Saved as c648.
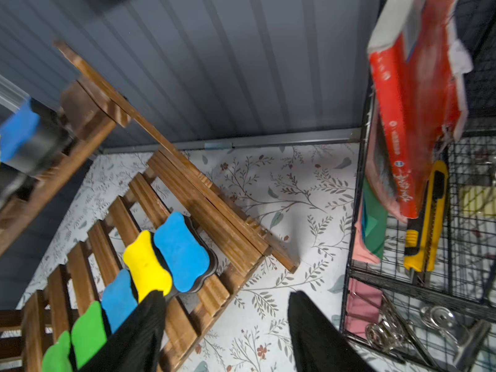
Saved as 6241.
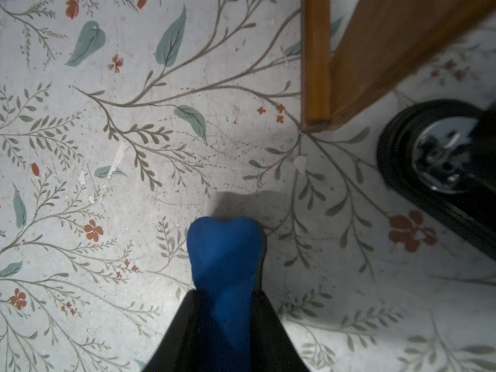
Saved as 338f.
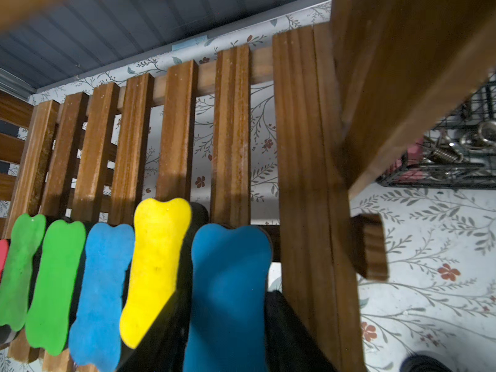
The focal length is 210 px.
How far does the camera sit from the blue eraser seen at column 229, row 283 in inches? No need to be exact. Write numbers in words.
Three inches
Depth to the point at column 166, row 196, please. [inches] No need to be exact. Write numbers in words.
Five inches
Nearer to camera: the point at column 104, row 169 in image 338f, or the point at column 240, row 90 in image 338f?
The point at column 240, row 90 in image 338f
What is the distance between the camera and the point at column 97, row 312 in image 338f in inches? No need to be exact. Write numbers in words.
Four inches
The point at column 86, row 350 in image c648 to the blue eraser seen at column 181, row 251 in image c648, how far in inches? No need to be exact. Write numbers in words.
Five inches
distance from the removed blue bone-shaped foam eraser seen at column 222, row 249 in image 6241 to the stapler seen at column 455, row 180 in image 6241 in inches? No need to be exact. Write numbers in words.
Four inches
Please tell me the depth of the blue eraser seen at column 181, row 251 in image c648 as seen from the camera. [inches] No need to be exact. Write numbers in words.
Eight inches
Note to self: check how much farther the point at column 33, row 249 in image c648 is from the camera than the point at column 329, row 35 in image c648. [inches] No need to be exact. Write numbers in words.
Eleven inches
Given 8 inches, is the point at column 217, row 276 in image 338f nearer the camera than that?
Yes
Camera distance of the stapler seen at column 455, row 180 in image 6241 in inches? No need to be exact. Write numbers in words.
Four inches
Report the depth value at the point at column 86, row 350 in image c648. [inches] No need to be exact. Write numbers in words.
Seven inches
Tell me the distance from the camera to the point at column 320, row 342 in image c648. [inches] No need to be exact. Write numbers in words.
Three inches
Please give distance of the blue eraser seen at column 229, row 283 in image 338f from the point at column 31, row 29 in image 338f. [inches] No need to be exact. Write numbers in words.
Twenty-three inches
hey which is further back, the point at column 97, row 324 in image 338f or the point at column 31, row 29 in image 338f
The point at column 31, row 29 in image 338f
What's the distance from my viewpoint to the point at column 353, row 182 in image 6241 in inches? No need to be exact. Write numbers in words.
Four inches
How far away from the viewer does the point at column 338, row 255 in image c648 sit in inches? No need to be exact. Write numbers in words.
Twelve inches
